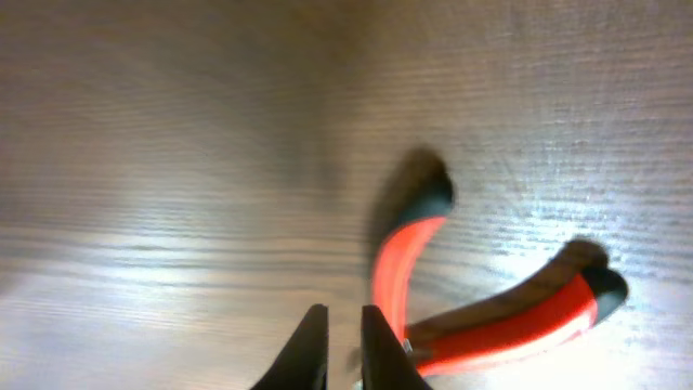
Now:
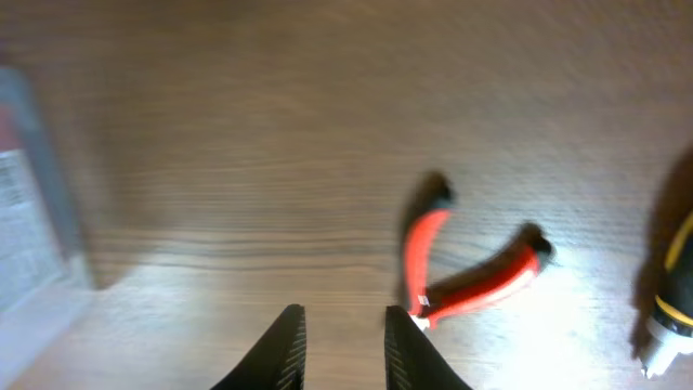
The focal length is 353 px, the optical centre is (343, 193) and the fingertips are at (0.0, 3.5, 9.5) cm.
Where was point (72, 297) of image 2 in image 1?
out of view
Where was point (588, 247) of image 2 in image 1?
[685, 282]
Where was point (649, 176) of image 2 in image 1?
out of view
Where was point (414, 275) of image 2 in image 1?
[391, 307]
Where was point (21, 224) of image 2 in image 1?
out of view
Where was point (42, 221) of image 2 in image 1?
out of view
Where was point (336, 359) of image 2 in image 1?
out of view
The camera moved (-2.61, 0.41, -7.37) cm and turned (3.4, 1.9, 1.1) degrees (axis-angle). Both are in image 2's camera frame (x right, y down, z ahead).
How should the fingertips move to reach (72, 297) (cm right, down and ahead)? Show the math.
Same point in image 1: out of view, so can't triangulate
Depth: about 23.7 cm
Right of the camera: about -18.5 cm
Down from the camera: about 7.1 cm
Offset = (right, down, depth) - fingertips = (-18.5, 7.1, 23.7) - (0.0, 3.5, 9.5) = (-18.5, 3.6, 14.2) cm
Between the fingers? no
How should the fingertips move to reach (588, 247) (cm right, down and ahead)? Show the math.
Same point in image 1: (685, 282)
Lens distortion: small
With the camera's turn undone = (685, 282) rotated by (-3.4, -1.9, -1.1) degrees = (670, 295)
Parallax in x = 670 - 588 = 82 px
Pixels from centre = 670 - 343 = 327 px
Depth = (focal length * move right - pixels from centre * move ahead) / parallax = (353 * (-2.61) - 327 * (-7.37)) / 82 = (-921.33 - (-2409.99)) / 82 = 1488.66 / 82 = 18.2 cm
Right of the camera: about 12.8 cm
Down from the camera: about 2.8 cm
Offset = (right, down, depth) - fingertips = (12.8, 2.8, 18.2) - (0.0, 3.5, 9.5) = (12.8, -0.7, 8.7) cm
Between the fingers? no
